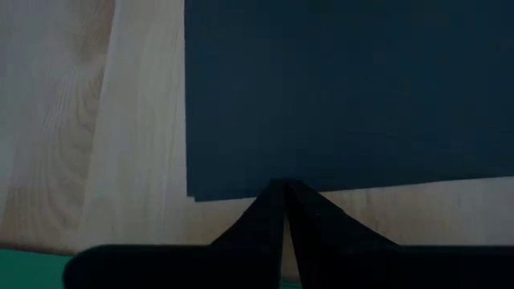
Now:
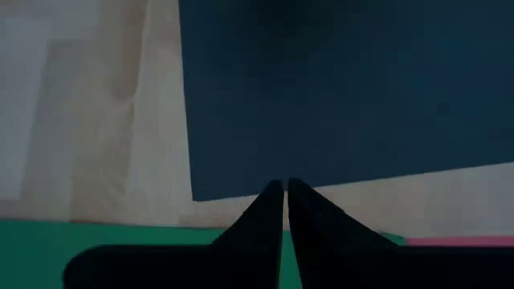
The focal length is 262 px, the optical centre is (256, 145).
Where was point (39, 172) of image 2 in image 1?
out of view
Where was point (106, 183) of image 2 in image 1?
[56, 186]
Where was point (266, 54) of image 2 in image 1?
out of view
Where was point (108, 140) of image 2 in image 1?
[62, 122]
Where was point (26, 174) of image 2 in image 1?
out of view
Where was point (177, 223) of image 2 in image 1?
hidden
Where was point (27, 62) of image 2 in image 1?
out of view
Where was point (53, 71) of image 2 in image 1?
out of view
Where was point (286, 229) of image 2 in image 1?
on the gripper
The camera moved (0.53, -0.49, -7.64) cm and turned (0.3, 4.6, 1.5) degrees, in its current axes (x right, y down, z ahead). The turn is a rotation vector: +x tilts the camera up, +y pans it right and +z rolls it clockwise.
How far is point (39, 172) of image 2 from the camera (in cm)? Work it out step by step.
Match in image 1: out of view, so can't triangulate
Depth by eye ≈ 20.0 cm
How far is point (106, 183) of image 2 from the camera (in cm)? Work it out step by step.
Match in image 1: (56, 186)
Lens distortion: small
Corrected for the turn = (56, 186) rotated by (-0.3, -4.6, -1.5) degrees = (22, 196)
Parallax in x = 22 - 106 = -84 px
Pixels from centre = 22 - 256 = -234 px
Depth = (focal length · move right - pixels from centre · move ahead) / parallax = (262 · 0.53 - (-234) · (-7.64)) / (-84) = (138.86 - 1787.76) / (-84) = -1648.9 / (-84) = 19.6 cm
